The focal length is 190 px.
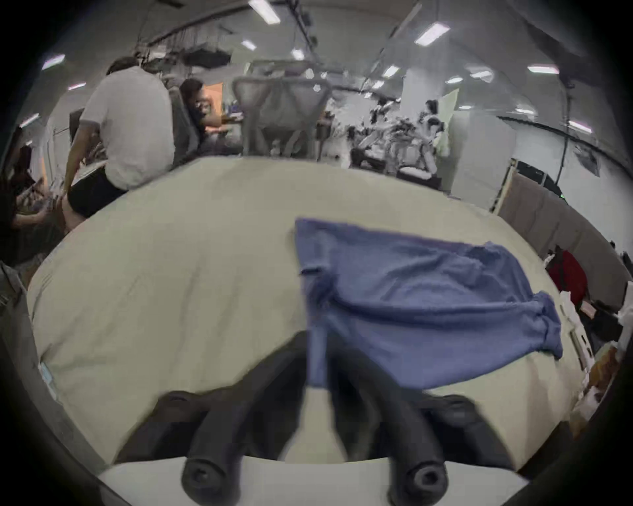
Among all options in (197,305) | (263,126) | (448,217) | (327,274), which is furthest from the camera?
(263,126)

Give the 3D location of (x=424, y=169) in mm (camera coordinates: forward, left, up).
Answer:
(2530, -1743, 1362)

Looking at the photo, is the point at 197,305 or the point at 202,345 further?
the point at 197,305

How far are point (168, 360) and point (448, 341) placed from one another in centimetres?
32.0

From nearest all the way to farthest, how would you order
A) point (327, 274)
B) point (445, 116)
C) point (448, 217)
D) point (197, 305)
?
point (197, 305) < point (327, 274) < point (448, 217) < point (445, 116)

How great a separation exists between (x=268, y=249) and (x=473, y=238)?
600 millimetres

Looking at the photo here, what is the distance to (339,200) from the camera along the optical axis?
1.587 ft

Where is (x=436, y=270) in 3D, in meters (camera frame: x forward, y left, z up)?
(0.295, -0.217, -0.031)

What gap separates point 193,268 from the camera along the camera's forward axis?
22.9 cm

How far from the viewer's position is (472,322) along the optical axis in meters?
0.203

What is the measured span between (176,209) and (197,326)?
32.8 centimetres

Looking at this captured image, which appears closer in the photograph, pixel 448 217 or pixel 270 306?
pixel 270 306

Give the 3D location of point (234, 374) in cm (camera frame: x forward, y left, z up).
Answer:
(13.9, 7.6, -11.1)

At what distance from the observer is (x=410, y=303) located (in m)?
0.228

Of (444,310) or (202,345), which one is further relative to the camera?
(444,310)

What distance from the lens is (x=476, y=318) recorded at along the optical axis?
206 mm

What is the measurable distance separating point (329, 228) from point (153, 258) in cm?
30.4

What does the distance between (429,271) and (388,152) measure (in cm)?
367.9

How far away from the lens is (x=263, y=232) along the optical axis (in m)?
0.321

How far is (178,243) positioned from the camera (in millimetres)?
265

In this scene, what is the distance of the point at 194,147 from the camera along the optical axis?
1028 millimetres

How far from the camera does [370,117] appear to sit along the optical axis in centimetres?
281.2

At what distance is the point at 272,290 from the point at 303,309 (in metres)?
0.047
